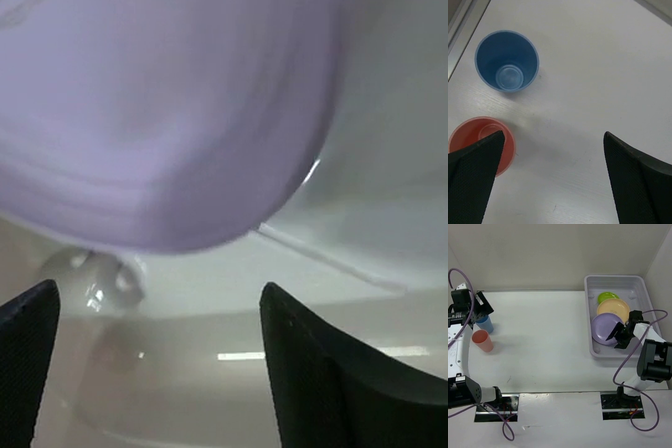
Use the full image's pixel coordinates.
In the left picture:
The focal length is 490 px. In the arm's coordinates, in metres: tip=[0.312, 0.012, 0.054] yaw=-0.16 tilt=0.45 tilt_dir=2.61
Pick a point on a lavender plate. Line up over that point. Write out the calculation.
Lavender plate: pixel (93, 83)
Spot straight below the gripper: (201, 225)
Error right in the image ≈ -0.036 m
Error up in the image ≈ 0.047 m
Image right, in the arm's axes = (cos(yaw), sin(yaw)) = (cos(-0.16), sin(-0.16)) = (0.987, -0.159)
Image up, in the arm's axes = (-sin(yaw), cos(yaw)) = (0.159, 0.987)
Move = error right × image right + error up × image up = -0.036 × (0.987, -0.159) + 0.047 × (0.159, 0.987) = (-0.028, 0.052) m
Target = tip + move = (0.312, 0.012) + (-0.028, 0.052) = (0.284, 0.064) m
Distance to move = √((-0.028)² + 0.052²) = 0.059 m
Lined up before moving (within 0.02 m)? 0.059 ≥ 0.02, so no
